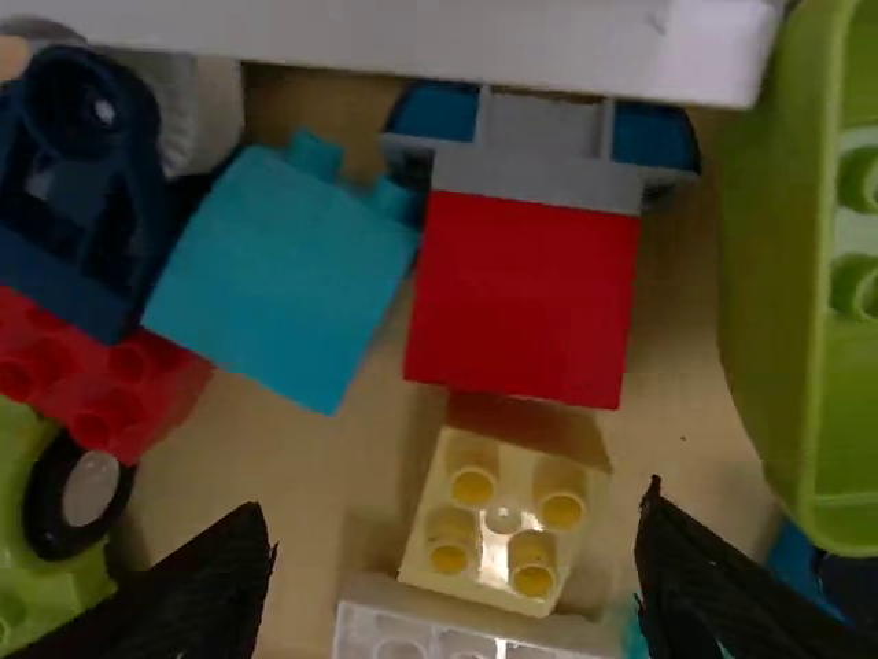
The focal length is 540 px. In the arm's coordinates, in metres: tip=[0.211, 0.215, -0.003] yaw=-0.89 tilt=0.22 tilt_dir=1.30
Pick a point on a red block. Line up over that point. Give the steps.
Red block: at (521, 294)
Going straight down, the gripper lands at: (457, 510)
Offset right in the image ≈ 0.011 m
Offset up in the image ≈ 0.042 m
Image right, in the arm's axes = (cos(yaw), sin(yaw)) = (cos(-0.89), sin(-0.89)) = (0.629, -0.777)
Image up, in the arm's axes = (-sin(yaw), cos(yaw)) = (0.777, 0.629)
Move = offset right * image right + offset up * image up = 0.011 * (0.629, -0.777) + 0.042 * (0.777, 0.629) = (0.040, 0.018) m
Goal = tip + move = (0.211, 0.215) + (0.040, 0.018) = (0.251, 0.233) m
Distance to move = sqrt(0.040^2 + 0.018^2) = 0.044 m
Already lined up (within 0.02 m)? 0.044 >= 0.02, so no
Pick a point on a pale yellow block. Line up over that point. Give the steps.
Pale yellow block: at (506, 510)
Going straight down, the gripper lands at: (457, 510)
Offset right in the image ≈ 0.010 m
Offset up in the image ≈ -0.002 m
Image right, in the arm's axes = (cos(yaw), sin(yaw)) = (cos(-0.89), sin(-0.89)) = (0.629, -0.777)
Image up, in the arm's axes = (-sin(yaw), cos(yaw)) = (0.777, 0.629)
Move = offset right * image right + offset up * image up = 0.010 * (0.629, -0.777) + (-0.002) * (0.777, 0.629) = (0.005, -0.009) m
Goal = tip + move = (0.211, 0.215) + (0.005, -0.009) = (0.216, 0.206) m
Distance to move = sqrt(0.005^2 + (-0.009)^2) = 0.010 m
Already lined up (within 0.02 m)? 0.010 < 0.02, so yes
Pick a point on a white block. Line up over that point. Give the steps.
White block: at (453, 636)
Going straight down, the gripper lands at: (457, 510)
Offset right in the image ≈ -0.002 m
Offset up in the image ≈ -0.044 m
Image right, in the arm's axes = (cos(yaw), sin(yaw)) = (cos(-0.89), sin(-0.89)) = (0.629, -0.777)
Image up, in the arm's axes = (-sin(yaw), cos(yaw)) = (0.777, 0.629)
Move = offset right * image right + offset up * image up = -0.002 * (0.629, -0.777) + (-0.044) * (0.777, 0.629) = (-0.035, -0.026) m
Goal = tip + move = (0.211, 0.215) + (-0.035, -0.026) = (0.176, 0.189) m
Distance to move = sqrt((-0.035)^2 + (-0.026)^2) = 0.044 m
Already lined up (within 0.02 m)? 0.044 >= 0.02, so no
